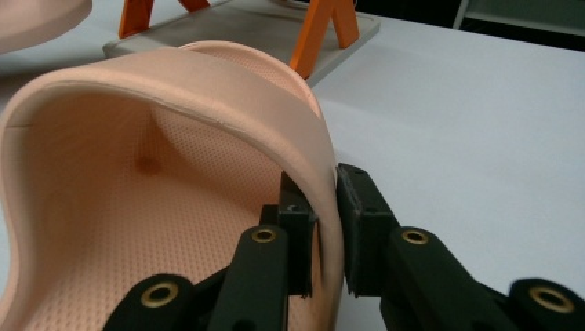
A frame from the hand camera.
Input: Please report the distance between the lens and the surface at 352,276. [cm] Just the number.
Output: 7.7
Input: Please report the distance between the lens and the strap wall at 171,138. [cm] Just the number.
Output: 17.2
Input: Please report the distance between the lens and the grey base plate at 228,26. [cm] Just the number.
Output: 38.0
Input: Please report the distance between the lens and the surface at 294,199. [cm] Just the number.
Output: 8.1
